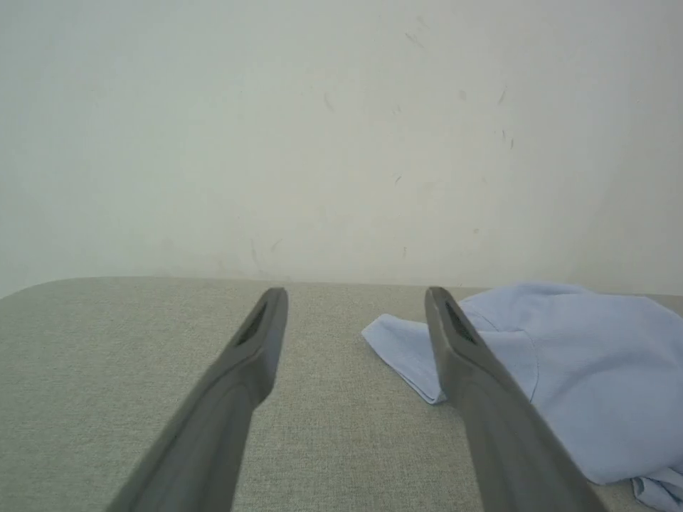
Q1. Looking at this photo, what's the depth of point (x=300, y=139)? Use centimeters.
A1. 55 centimeters

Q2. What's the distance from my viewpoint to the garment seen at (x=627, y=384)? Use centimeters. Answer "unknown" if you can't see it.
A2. 23 centimeters

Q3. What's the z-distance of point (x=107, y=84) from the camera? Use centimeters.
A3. 51 centimeters

